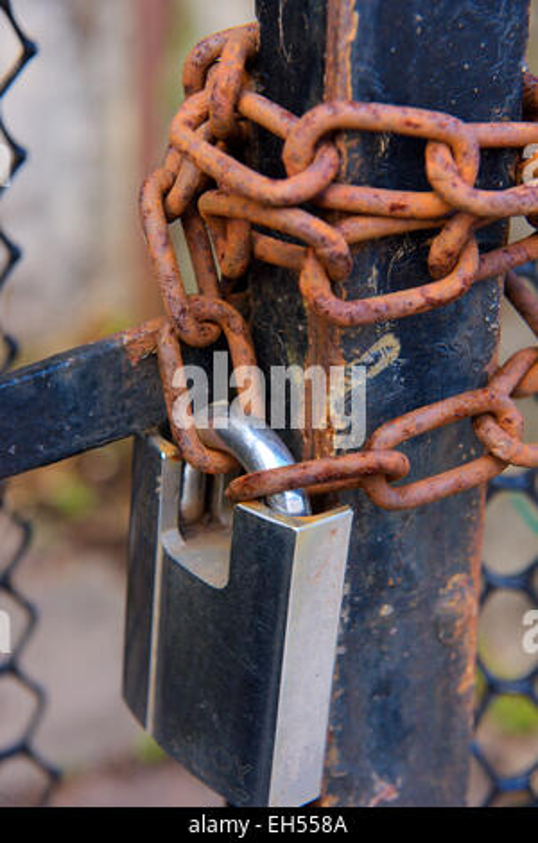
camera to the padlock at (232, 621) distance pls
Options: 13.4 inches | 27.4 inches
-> 13.4 inches
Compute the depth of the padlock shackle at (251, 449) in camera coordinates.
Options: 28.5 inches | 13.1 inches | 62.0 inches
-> 13.1 inches
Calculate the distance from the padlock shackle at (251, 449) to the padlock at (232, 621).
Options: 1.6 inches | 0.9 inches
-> 1.6 inches
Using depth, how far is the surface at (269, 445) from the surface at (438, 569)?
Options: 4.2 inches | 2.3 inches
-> 2.3 inches
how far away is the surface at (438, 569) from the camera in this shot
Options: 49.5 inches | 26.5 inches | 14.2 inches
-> 14.2 inches
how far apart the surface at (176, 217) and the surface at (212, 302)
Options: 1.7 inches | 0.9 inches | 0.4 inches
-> 0.9 inches
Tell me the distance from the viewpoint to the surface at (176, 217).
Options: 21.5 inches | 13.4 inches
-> 13.4 inches
